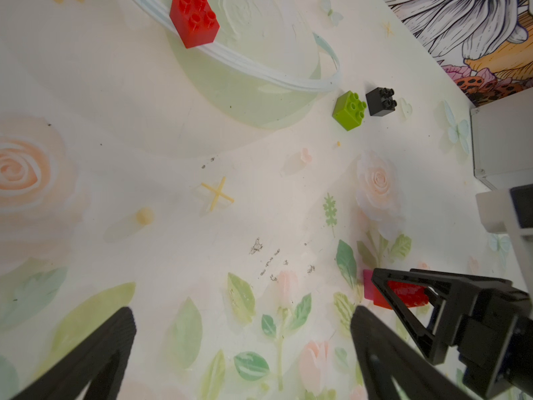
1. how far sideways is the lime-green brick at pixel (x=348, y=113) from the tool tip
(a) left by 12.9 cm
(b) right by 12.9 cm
b
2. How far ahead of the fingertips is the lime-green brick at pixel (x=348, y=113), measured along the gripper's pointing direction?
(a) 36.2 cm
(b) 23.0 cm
b
